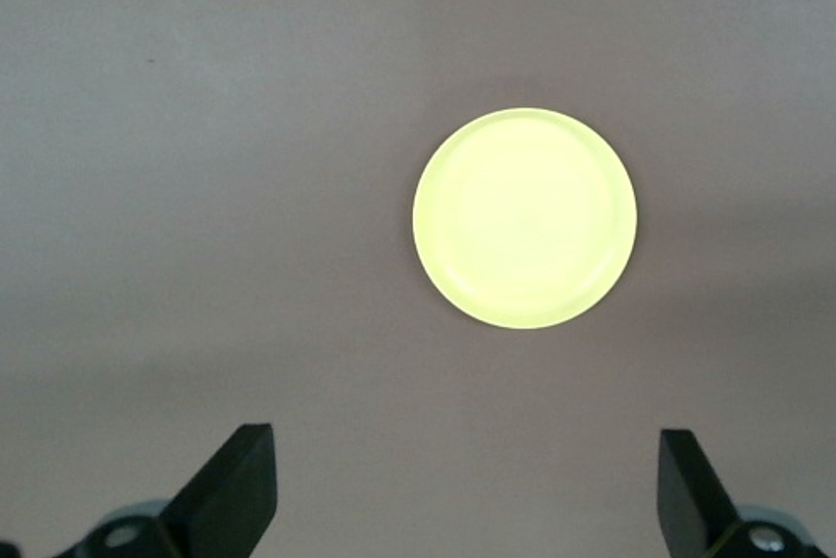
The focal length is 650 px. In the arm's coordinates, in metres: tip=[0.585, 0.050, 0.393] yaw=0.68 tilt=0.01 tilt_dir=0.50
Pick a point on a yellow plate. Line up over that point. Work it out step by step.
Yellow plate: at (525, 201)
Where the gripper would land: (493, 225)
Gap right in the image ≈ 0.026 m
Gap up in the image ≈ 0.020 m
Image right, in the arm's axes = (cos(yaw), sin(yaw)) = (cos(0.68), sin(0.68)) = (0.778, 0.629)
Image up, in the arm's axes = (-sin(yaw), cos(yaw)) = (-0.629, 0.778)
Move = gap right × image right + gap up × image up = 0.026 × (0.778, 0.629) + 0.020 × (-0.629, 0.778) = (0.008, 0.032) m
Goal = tip + move = (0.585, 0.050) + (0.008, 0.032) = (0.593, 0.082) m
Length of the move = √(0.008² + 0.032²) = 0.033 m
Lined up already (within 0.02 m)? 0.033 ≥ 0.02, so no
